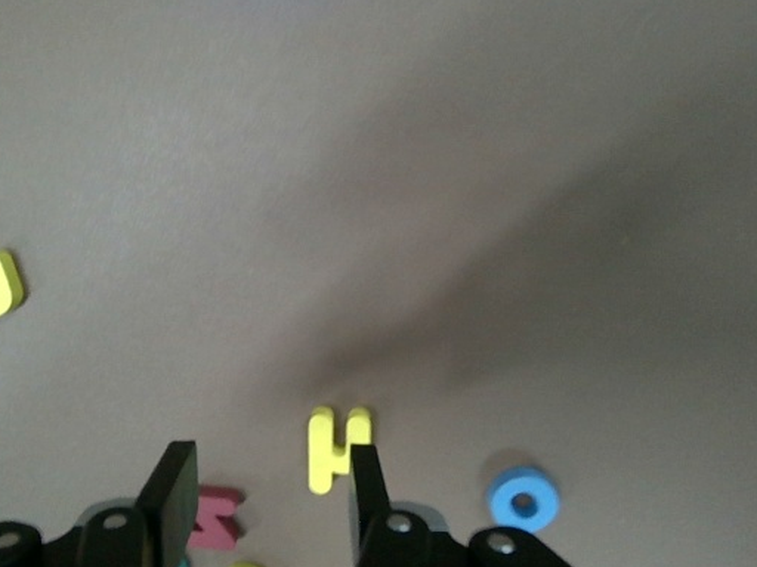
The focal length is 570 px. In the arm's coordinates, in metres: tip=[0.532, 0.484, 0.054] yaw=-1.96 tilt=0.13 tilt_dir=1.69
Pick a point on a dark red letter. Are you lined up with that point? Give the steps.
Dark red letter: pixel (218, 517)
Going straight down, the gripper lands at: (301, 393)
Error right in the picture ≈ -0.034 m
Error up in the picture ≈ -0.053 m
Picture right, in the arm's axes = (cos(yaw), sin(yaw)) = (cos(-1.96), sin(-1.96)) = (-0.379, -0.925)
Picture up, in the arm's axes = (-sin(yaw), cos(yaw)) = (0.925, -0.379)
Move = error right × picture right + error up × picture up = -0.034 × (-0.379, -0.925) + (-0.053) × (0.925, -0.379) = (-0.036, 0.052) m
Goal = tip + move = (0.532, 0.484) + (-0.036, 0.052) = (0.496, 0.536) m
Length of the move = √((-0.036)² + 0.052²) = 0.063 m
Lined up (within 0.02 m)? 0.063 ≥ 0.02, so no
